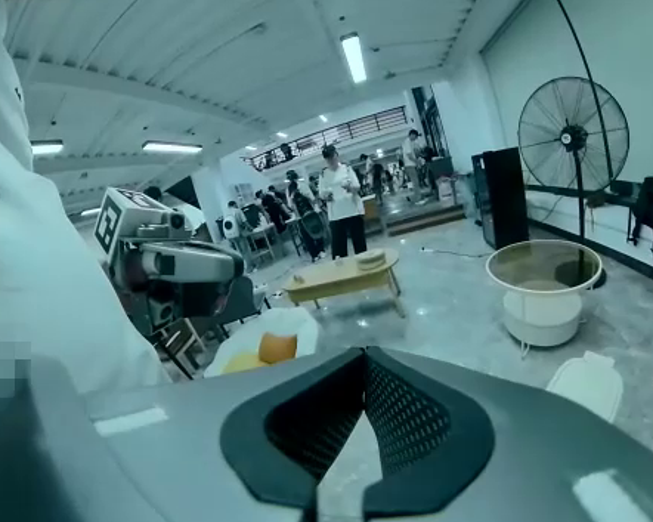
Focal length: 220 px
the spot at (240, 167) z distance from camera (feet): 16.8
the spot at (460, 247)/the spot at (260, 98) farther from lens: spot at (260, 98)
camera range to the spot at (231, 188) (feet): 17.4
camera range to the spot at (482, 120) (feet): 8.3
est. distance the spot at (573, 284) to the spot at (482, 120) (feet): 10.1
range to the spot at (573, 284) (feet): 2.6
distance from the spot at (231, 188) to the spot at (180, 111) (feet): 8.6
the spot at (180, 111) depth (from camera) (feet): 8.9
